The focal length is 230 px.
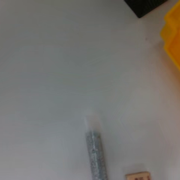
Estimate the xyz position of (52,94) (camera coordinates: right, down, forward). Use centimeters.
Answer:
(-3.8, 0.5, 23.2)

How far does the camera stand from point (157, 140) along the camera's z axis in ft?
0.72

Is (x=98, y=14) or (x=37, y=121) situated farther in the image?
(x=98, y=14)

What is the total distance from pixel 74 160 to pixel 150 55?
0.13m

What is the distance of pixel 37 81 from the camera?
0.23 meters

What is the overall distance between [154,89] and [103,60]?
6.1 centimetres

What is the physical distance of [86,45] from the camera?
0.805 ft

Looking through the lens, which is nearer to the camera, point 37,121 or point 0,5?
point 37,121

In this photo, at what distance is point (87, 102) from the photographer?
23.0 cm

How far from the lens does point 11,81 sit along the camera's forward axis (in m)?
0.23

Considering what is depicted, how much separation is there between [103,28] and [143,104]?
0.09m

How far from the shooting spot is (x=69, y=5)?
0.26m

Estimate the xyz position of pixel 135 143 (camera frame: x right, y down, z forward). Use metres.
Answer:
(0.044, 0.051, 0.221)

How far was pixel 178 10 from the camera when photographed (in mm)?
180

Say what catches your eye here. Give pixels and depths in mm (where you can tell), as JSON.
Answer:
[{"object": "pen holder", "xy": [146, 6], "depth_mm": 236}, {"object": "small tan eraser", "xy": [138, 176]}, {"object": "grey art knife", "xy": [95, 159], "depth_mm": 207}]

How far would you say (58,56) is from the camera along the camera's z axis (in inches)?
9.53

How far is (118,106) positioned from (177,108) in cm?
5.9
